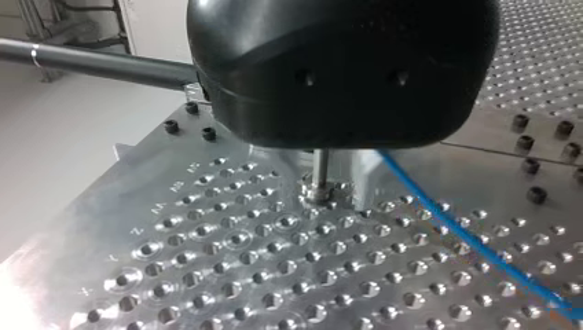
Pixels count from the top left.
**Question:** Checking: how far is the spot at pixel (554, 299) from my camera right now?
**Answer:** 19.1 cm.

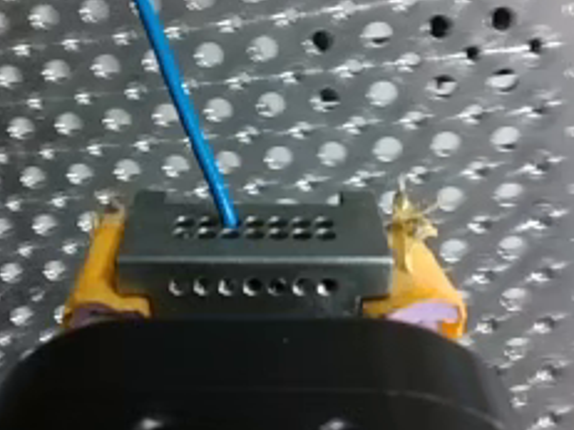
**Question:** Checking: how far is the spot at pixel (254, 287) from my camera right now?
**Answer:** 12.0 cm.

